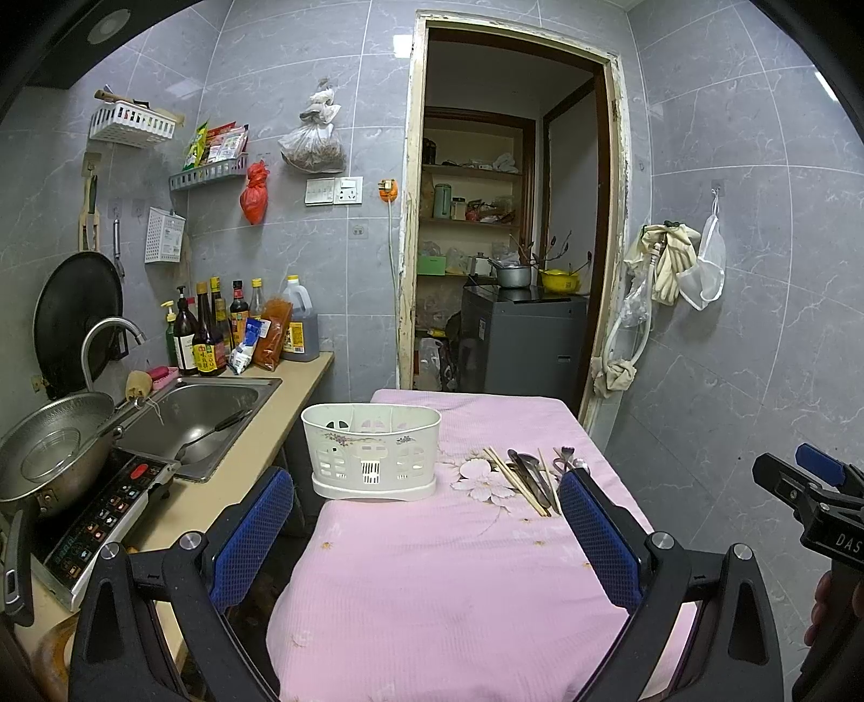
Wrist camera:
Query: Which is at a greater distance from the camera, the white plastic utensil holder or the steel sink?
Result: The steel sink.
Query: Is the white plastic utensil holder more than 70 millimeters in width? Answer yes or no.
Result: Yes.
Query: How do the pink-covered table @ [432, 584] and the open doorway compare, which is closer to the camera?
Result: The pink-covered table.
Query: Estimate, in the real 3D scene, the distance from the steel sink @ [200, 416] to the open doorway @ [513, 242].
Result: Around 2124 millimeters.
